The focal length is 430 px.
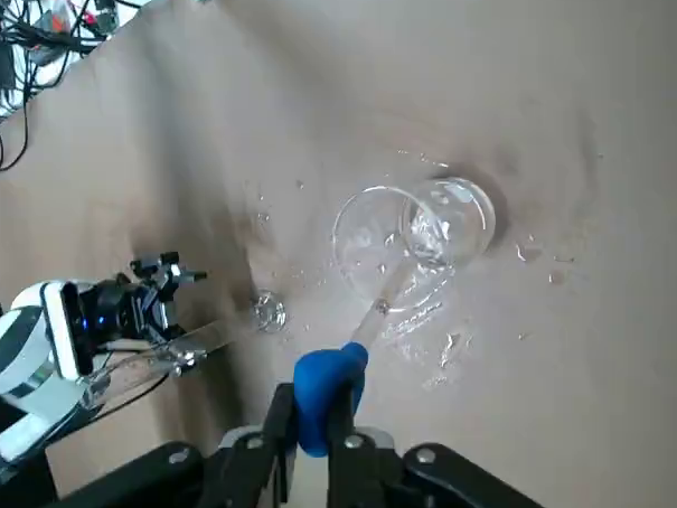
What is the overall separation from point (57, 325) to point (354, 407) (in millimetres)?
397

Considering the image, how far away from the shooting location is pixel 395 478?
10.1 centimetres

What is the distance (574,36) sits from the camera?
12.30 inches

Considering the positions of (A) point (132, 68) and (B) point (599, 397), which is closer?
(B) point (599, 397)

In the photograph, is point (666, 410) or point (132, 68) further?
point (132, 68)

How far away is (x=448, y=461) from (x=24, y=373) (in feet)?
1.56

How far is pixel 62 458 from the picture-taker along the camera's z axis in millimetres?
1246

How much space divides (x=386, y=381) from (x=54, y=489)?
141.5 cm

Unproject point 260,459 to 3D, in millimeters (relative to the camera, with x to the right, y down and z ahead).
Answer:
(-18, 48, 102)

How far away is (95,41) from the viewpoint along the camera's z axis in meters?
0.69

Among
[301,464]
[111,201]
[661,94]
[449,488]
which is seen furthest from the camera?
[111,201]

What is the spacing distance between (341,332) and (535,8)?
0.36 meters

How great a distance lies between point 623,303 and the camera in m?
0.33

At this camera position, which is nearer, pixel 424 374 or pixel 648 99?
pixel 648 99

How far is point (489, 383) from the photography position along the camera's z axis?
0.41 m

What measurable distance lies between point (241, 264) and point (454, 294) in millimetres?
300

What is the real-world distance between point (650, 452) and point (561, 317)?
124mm

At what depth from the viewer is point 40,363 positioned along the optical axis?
434 mm

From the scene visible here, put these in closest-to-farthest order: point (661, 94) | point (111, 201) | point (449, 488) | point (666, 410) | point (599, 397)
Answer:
point (449, 488) < point (661, 94) < point (666, 410) < point (599, 397) < point (111, 201)

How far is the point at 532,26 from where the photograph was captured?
0.33 m

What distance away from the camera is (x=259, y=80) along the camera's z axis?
499 millimetres

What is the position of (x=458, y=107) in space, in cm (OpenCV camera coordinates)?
(10.3, -12.6, 37.2)

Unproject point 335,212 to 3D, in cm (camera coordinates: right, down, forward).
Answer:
(-0.4, -4.6, 47.6)
